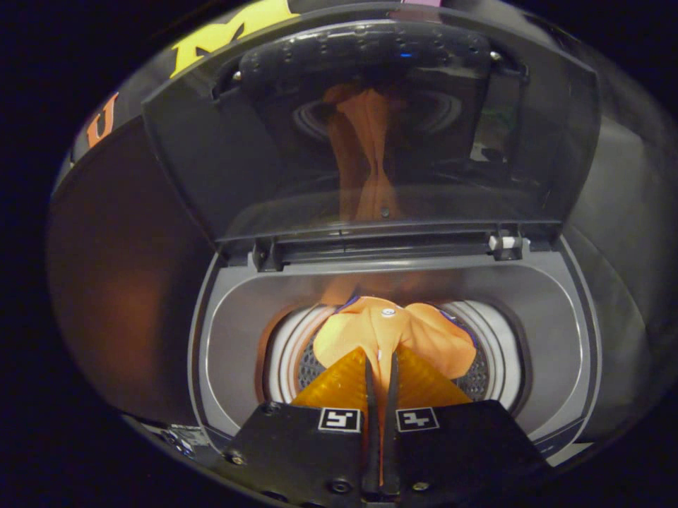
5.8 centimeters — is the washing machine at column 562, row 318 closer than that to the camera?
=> no
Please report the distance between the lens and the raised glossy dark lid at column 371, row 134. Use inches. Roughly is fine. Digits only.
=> 5
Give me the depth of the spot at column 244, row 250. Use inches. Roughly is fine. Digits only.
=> 9
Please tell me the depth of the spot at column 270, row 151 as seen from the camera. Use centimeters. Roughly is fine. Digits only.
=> 16
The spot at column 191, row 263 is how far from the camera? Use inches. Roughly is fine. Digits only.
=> 9
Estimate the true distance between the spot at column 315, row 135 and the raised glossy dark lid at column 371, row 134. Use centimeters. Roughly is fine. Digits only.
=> 4
